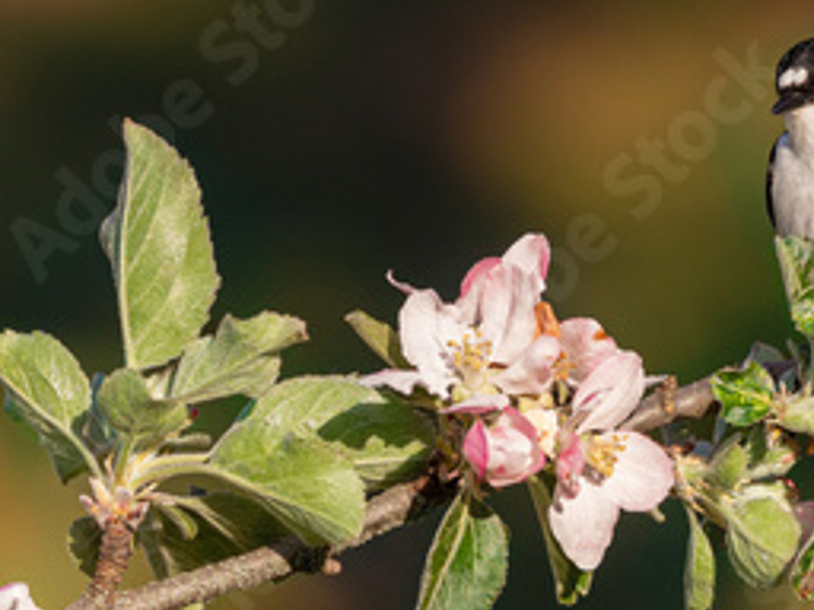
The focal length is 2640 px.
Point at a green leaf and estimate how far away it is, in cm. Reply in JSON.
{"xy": [160, 252], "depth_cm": 58.7}
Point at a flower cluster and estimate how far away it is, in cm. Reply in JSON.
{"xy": [535, 395], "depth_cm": 60.7}
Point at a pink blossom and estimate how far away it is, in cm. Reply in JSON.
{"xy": [605, 462], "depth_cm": 60.0}
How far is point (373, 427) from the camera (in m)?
0.599
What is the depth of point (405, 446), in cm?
59.9
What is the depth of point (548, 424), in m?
0.604
